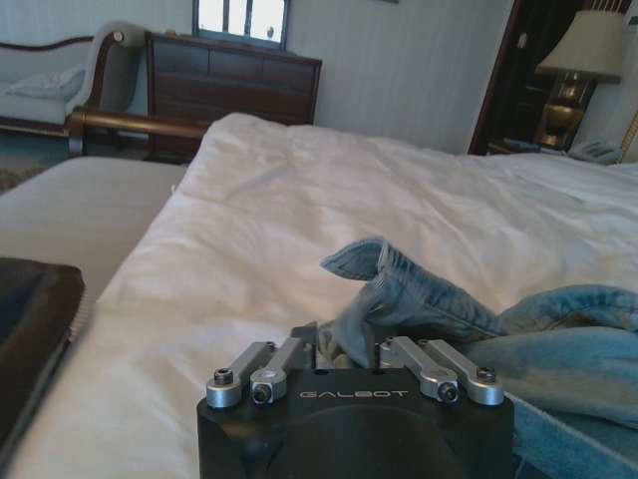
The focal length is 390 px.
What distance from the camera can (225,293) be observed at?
0.369m

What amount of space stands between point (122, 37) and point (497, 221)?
2.451 metres

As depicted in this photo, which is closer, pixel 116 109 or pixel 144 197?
pixel 144 197

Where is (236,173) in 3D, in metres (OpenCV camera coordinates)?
(-0.162, -0.135, 0.749)

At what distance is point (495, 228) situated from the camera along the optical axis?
680mm

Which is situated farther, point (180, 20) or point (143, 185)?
point (180, 20)

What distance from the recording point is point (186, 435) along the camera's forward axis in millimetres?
219

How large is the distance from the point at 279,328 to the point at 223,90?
8.897 ft

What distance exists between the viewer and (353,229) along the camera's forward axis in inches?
21.81

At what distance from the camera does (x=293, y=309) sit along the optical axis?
1.235 ft

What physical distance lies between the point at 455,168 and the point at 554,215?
40.4cm

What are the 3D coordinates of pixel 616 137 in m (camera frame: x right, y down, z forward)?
(1.668, -0.603, 2.208)

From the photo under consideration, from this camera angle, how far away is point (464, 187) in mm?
1009

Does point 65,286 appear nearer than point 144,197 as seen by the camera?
Yes

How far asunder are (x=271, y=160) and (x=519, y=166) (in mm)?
996

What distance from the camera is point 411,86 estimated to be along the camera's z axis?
3.390m

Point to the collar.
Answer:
(384, 289)

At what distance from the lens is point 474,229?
66.7 centimetres
